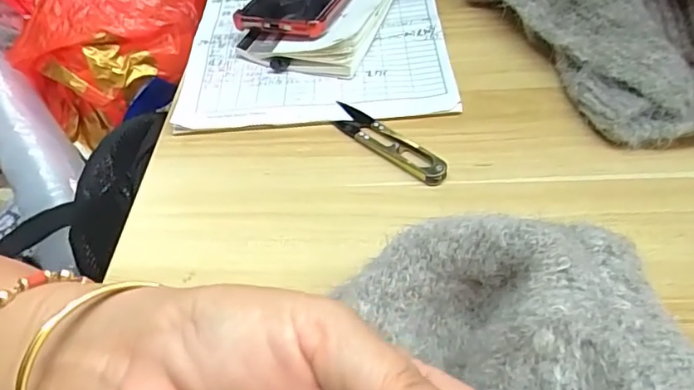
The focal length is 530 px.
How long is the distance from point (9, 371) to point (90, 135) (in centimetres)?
45.3

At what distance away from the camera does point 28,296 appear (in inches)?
7.89

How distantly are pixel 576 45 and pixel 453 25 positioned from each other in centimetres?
11.4

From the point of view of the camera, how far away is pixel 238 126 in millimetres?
377

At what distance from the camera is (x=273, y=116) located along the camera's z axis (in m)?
0.374

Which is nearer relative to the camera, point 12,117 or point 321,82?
point 321,82

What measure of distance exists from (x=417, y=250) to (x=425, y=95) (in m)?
0.190

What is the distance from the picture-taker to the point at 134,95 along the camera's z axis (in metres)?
0.555

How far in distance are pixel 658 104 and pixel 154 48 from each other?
18.30 inches

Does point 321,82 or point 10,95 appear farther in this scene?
point 10,95

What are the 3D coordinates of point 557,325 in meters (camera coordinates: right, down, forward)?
(0.070, 0.044, 0.176)

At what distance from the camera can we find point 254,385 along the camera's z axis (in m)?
0.134

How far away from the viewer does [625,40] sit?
0.353 metres

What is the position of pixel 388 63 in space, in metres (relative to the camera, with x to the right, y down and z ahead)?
(0.032, -0.104, 0.415)

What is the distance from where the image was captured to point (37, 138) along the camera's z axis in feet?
1.703

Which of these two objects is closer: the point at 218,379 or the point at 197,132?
the point at 218,379

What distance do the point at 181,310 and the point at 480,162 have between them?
24.5 centimetres

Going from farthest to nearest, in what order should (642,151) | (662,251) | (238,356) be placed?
(642,151) → (662,251) → (238,356)

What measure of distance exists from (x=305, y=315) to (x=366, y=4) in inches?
13.65

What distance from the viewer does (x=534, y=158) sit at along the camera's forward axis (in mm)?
343

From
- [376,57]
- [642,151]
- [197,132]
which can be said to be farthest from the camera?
[376,57]

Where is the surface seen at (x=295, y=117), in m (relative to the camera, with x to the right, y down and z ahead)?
(-0.036, -0.055, 0.374)

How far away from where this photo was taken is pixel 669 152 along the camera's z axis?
0.333 metres
